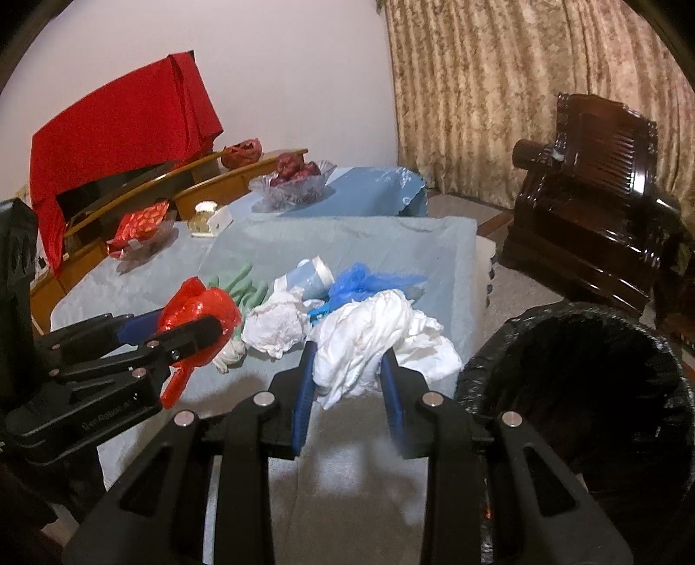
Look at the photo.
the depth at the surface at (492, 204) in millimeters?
1848 millimetres.
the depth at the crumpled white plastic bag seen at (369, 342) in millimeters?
114 millimetres.
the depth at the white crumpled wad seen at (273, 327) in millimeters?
266 millimetres.
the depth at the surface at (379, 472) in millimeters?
167 millimetres.
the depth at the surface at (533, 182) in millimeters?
930 millimetres.
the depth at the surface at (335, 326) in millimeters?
118 millimetres.
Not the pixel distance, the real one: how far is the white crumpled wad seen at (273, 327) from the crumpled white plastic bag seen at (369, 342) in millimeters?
176 millimetres.
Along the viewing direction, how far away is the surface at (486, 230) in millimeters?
1500 millimetres.
